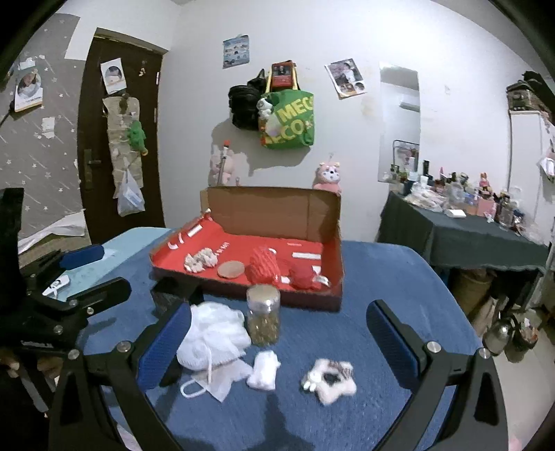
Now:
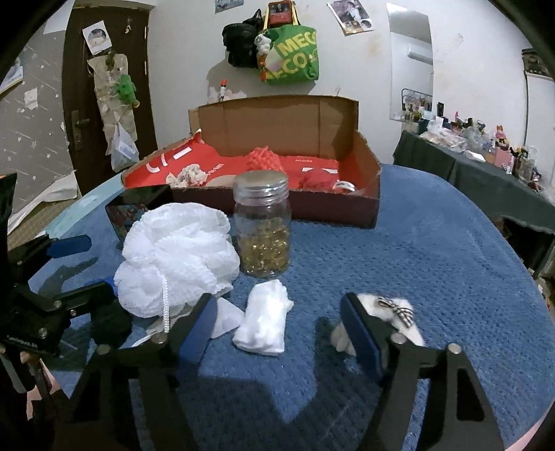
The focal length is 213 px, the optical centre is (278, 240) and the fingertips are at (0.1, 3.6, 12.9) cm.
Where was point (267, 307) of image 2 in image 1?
[266, 366]
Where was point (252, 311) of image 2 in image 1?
[257, 368]
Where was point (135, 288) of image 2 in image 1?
[189, 354]
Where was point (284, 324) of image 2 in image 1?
[275, 375]
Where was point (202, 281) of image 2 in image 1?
[230, 352]
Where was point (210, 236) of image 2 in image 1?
[235, 328]
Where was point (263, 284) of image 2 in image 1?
[263, 353]
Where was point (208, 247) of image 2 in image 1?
[234, 335]
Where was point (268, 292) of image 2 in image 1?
[266, 358]
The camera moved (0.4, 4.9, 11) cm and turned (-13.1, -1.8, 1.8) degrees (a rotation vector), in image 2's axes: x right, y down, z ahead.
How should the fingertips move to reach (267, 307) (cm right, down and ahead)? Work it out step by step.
Same point in image 1: (266, 366)
Lens distortion: too large to triangulate
Estimated depth ≈ 12.7 cm
Right of the camera = (x − centre x) × depth ÷ focal length = (267 − 278) × 12.7 ÷ 213 = -0.7 cm
Down from the camera = (y − centre y) × depth ÷ focal length = (307 − 240) × 12.7 ÷ 213 = 4.0 cm
Offset = (right, down, depth) − fingertips = (-0.7, 4.0, 12.7) − (0.1, 3.6, 12.9) = (-0.8, 0.4, -0.2) cm
Between the fingers? yes
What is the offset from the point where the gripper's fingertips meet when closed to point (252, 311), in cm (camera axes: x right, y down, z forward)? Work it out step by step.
Same point in image 1: (257, 368)
Lens distortion: large, but it has little effect on this depth
Corrected for the turn = (257, 368) rotated by (13.1, 1.8, -1.8) degrees = (268, 309)
Parallax in x = 268 − 252 = 16 px
Pixels from centre = 268 − 278 = -10 px
Depth = (focal length × move right − pixels from centre × move ahead) ÷ parallax = (213 × 0.4 − (-10) × 11) ÷ 16 = (85.2 − (-110)) ÷ 16 = 195.2 ÷ 16 = 12.2 cm
Right of the camera = (x − centre x) × depth ÷ focal length = (252 − 278) × 12.2 ÷ 213 = -1.5 cm
Down from the camera = (y − centre y) × depth ÷ focal length = (311 − 240) × 12.2 ÷ 213 = 4.1 cm
Offset = (right, down, depth) − fingertips = (-1.5, 4.1, 12.2) − (0.1, 3.6, 12.9) = (-1.6, 0.5, -0.7) cm
Between the fingers? yes
